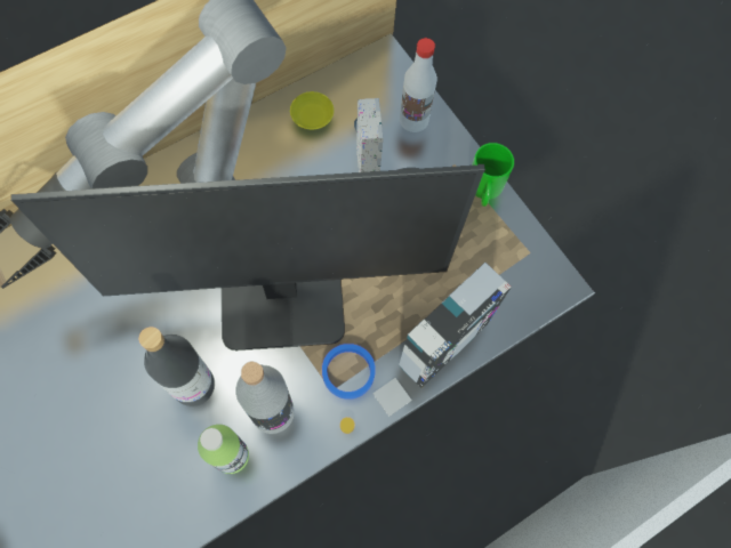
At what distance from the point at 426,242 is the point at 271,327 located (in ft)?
1.16

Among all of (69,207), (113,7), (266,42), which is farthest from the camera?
(113,7)

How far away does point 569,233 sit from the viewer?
2191mm

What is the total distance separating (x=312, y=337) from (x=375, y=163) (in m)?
0.34

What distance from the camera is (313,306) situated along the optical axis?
1.31 meters

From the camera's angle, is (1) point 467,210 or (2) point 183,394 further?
(2) point 183,394

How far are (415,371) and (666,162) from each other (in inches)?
57.91

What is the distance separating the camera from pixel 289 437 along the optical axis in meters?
1.23

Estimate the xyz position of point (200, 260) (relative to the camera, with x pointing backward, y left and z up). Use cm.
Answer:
(-108.8, 24.9, 2.0)

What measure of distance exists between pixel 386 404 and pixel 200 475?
335 mm

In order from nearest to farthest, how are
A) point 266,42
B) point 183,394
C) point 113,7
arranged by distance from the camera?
point 266,42
point 183,394
point 113,7

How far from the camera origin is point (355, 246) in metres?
1.09

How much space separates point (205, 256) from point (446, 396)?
3.615 feet

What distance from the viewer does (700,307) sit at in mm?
2118

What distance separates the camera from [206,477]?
1.21 meters

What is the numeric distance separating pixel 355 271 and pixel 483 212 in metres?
0.34

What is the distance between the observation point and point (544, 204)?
222.3cm

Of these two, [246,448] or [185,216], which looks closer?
[185,216]

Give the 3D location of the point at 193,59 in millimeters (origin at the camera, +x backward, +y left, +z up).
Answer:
(-980, 233, 291)

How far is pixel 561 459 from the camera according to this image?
1.95 meters

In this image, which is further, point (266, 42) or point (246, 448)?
point (246, 448)

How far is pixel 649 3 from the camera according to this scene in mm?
2512

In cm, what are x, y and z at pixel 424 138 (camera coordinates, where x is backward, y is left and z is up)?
(-145.0, -11.8, 27.2)
